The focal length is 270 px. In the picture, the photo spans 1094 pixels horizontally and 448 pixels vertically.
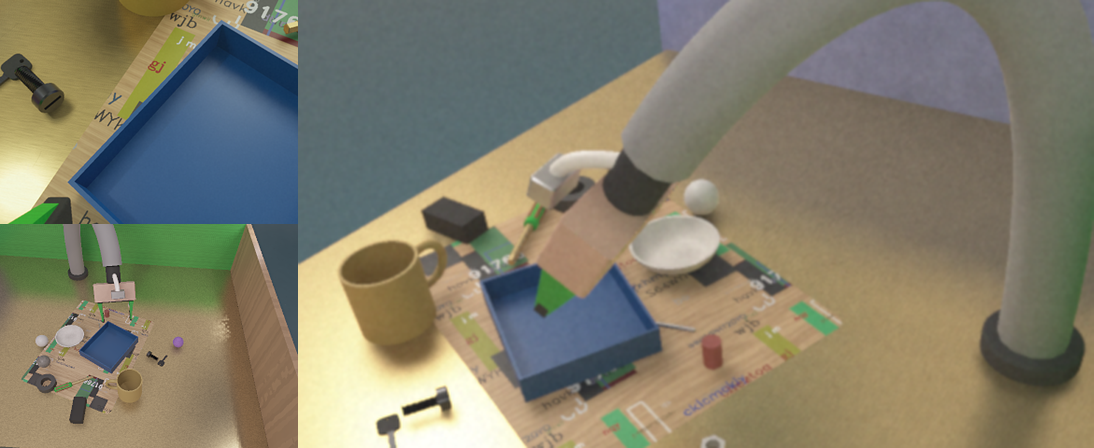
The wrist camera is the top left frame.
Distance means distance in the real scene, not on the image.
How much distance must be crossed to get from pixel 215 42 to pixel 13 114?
0.177 meters

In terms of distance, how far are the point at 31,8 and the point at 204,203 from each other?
240 millimetres

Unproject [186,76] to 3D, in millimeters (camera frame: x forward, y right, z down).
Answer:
(223, 31, -29)

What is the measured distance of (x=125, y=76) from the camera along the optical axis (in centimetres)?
23.4

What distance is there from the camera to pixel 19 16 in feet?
0.884

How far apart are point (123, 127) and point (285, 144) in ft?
0.395

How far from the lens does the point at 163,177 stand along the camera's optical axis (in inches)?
7.64

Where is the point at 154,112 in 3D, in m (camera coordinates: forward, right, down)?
(0.212, 0.004, 0.000)

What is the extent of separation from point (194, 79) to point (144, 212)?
4.34 inches

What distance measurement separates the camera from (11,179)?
8.06 inches

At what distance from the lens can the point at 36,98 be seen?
0.207m

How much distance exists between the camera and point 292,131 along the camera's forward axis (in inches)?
7.93

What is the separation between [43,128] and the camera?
22.0cm

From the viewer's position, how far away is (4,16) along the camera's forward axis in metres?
0.270

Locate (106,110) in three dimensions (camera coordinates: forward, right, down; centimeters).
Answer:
(22.2, -3.4, -0.1)

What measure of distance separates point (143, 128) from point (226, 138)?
64 millimetres

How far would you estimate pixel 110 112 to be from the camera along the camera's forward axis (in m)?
0.221
